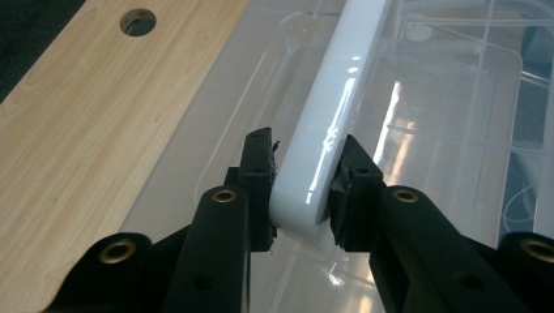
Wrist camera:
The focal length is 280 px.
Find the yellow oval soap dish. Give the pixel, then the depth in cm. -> This photo doesn't show any yellow oval soap dish.
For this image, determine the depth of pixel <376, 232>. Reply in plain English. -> 8.2 cm from the camera.
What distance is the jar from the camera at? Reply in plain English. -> I don't see the jar anywhere in the frame.
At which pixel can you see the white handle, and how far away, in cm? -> <327, 123>, 9.3 cm
